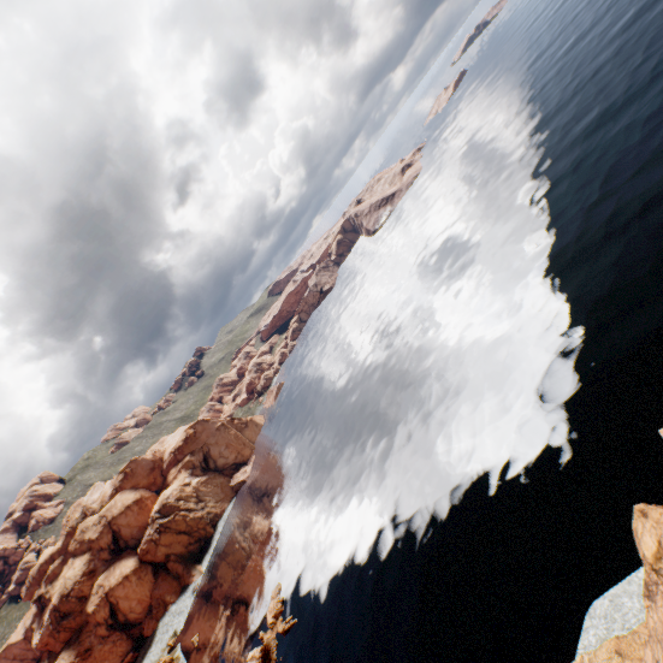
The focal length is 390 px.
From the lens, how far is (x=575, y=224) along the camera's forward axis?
4813 cm

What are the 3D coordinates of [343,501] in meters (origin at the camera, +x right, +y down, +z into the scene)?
(1.57, 24.12, 54.48)

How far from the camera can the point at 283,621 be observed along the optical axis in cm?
4926

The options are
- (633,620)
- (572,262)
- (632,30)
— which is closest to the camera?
(633,620)

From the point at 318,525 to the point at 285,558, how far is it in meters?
8.43

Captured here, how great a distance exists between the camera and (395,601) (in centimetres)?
3650

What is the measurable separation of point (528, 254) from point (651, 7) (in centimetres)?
5077

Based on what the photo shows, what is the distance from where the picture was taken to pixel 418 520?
40.3 meters

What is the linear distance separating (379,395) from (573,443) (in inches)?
1384

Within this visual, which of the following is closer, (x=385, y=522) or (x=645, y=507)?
(x=645, y=507)

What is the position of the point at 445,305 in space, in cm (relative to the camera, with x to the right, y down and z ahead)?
(1849, -424, 6419)

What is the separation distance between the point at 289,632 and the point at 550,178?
7223 centimetres

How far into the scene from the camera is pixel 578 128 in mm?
62191

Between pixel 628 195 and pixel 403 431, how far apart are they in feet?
121

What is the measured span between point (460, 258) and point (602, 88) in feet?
107

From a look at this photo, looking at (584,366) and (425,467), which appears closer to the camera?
(584,366)

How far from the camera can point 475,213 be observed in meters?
76.6

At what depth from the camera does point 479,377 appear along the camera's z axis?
45963 millimetres

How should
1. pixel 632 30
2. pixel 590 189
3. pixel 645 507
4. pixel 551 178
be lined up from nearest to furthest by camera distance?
1. pixel 645 507
2. pixel 590 189
3. pixel 551 178
4. pixel 632 30

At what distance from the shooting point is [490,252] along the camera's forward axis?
204 ft

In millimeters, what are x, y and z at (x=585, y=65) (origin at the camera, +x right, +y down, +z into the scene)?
(46615, -49009, 74520)

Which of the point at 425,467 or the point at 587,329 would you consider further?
the point at 425,467

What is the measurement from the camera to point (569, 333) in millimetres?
38560
